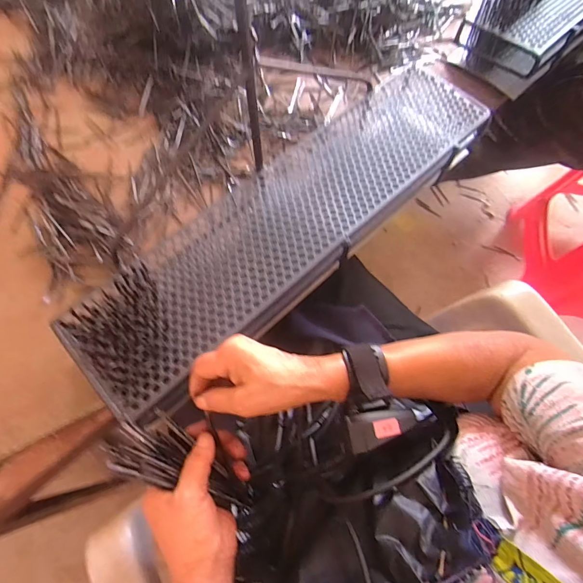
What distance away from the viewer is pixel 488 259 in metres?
1.150

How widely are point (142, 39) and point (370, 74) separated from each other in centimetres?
40.2

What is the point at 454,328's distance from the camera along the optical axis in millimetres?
543

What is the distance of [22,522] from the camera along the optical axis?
0.455 m

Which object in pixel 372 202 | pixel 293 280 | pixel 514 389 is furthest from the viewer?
pixel 372 202

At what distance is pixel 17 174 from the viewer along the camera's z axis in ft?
1.853

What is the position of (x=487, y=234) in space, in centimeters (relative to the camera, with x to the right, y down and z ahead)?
(63.4, -18.3, 120.3)

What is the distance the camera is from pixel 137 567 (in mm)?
330

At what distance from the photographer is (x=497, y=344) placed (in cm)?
32.7

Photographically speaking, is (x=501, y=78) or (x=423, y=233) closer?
(x=501, y=78)

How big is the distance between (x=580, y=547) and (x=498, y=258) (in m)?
1.062

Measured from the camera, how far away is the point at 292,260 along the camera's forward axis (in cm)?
42.7

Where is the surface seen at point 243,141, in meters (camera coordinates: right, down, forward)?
(-0.075, -0.235, 0.582)

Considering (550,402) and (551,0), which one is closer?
(550,402)

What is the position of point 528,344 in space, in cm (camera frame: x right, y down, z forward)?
(21.0, 4.7, 32.9)

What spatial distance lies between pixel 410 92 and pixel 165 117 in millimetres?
382

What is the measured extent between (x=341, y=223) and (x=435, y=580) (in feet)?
1.130

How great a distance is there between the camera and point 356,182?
18.96 inches

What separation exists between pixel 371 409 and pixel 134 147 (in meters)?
0.527

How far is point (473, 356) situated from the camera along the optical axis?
1.063ft

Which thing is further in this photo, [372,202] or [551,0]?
[551,0]

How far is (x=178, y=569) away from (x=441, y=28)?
938mm

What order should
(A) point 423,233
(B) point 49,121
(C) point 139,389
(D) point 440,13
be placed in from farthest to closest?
(A) point 423,233 > (D) point 440,13 > (B) point 49,121 > (C) point 139,389
